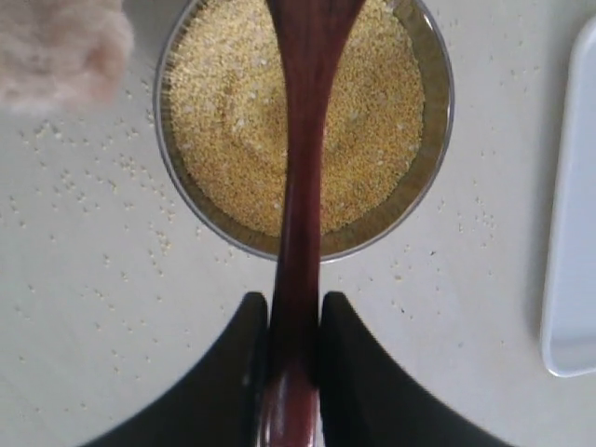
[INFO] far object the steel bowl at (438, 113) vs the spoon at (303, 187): the steel bowl
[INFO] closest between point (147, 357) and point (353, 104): point (353, 104)
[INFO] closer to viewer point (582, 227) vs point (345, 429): point (345, 429)
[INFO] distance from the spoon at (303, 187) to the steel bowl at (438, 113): 13.6 cm
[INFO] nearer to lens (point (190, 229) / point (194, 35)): point (194, 35)
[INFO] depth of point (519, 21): 28.6 cm
